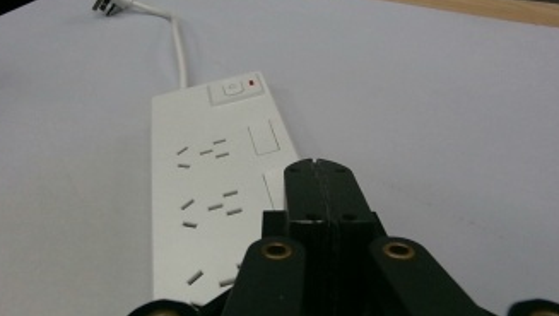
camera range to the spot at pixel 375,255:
7 centimeters
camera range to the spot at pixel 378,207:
21 centimeters
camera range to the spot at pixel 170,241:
18 centimeters
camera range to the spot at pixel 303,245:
8 centimeters
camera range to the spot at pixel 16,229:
23 centimeters
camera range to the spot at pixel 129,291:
19 centimeters
